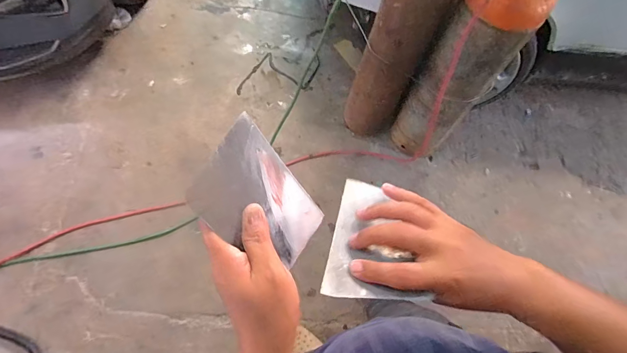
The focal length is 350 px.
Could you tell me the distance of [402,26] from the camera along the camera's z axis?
1.147 meters

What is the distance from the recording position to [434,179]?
5.784 feet

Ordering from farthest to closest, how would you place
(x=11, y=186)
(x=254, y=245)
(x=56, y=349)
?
(x=11, y=186)
(x=56, y=349)
(x=254, y=245)

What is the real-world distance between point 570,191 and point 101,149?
229.9 cm

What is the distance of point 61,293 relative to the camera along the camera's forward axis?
138.6 cm

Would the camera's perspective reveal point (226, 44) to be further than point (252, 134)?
Yes

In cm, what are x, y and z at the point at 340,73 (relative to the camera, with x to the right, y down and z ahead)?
(14.3, -55.3, 189.0)

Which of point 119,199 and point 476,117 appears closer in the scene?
point 119,199

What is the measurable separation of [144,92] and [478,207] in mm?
1771

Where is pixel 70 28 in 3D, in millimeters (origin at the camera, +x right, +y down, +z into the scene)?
(-1118, -679, 1619)

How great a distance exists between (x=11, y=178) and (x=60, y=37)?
0.673m

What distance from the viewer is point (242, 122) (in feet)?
1.002

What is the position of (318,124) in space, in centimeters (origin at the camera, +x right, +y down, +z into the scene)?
(2.3, -26.0, 177.0)

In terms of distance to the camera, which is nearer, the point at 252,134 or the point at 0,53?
the point at 252,134

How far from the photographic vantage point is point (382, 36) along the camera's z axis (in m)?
1.218

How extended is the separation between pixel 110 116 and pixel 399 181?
143.0 centimetres

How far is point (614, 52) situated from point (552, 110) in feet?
1.278

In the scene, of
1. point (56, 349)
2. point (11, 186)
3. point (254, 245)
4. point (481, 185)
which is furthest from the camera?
point (481, 185)

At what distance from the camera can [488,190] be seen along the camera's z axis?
5.847 feet

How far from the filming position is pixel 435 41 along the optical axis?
119.2 cm

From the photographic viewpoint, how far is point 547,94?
1922 mm

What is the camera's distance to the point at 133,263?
55.45 inches

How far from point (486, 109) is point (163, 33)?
5.704 feet
